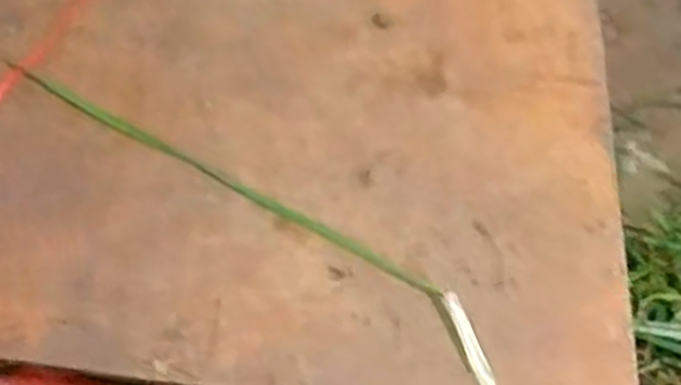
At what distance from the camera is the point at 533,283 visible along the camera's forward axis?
52.6 centimetres

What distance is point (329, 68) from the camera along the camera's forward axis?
1.831ft

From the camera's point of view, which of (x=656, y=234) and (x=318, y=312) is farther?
(x=656, y=234)

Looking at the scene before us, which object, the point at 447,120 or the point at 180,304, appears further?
the point at 447,120

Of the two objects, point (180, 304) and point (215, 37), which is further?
point (215, 37)

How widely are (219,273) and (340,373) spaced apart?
0.281ft

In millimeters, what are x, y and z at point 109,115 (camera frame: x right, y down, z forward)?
(-142, -48, 511)

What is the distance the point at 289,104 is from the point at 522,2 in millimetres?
182

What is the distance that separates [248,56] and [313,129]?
2.50 inches

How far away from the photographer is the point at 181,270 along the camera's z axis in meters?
0.48

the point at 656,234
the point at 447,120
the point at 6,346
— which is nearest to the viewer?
the point at 6,346

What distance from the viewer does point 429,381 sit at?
1.583ft

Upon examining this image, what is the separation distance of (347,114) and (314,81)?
1.15 inches

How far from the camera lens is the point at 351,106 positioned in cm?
55.2

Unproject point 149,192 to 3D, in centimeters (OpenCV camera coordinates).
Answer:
(-11.3, 0.0, 49.2)

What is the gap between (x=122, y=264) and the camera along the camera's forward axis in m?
0.47

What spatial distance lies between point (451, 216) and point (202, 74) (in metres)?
0.17

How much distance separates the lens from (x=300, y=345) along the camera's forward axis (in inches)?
18.71

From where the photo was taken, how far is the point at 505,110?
0.57 meters

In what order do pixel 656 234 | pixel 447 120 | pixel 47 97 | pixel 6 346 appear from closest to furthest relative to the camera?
pixel 6 346, pixel 47 97, pixel 447 120, pixel 656 234

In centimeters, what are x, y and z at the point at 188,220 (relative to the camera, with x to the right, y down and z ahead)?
(-8.9, 1.7, 49.1)

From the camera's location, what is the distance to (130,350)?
45.1 cm

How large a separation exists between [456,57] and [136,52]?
0.21 metres
